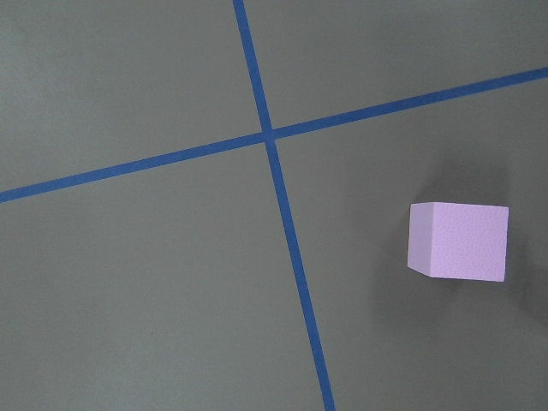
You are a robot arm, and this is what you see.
The breadth of the light pink block is about 8.1 centimeters.
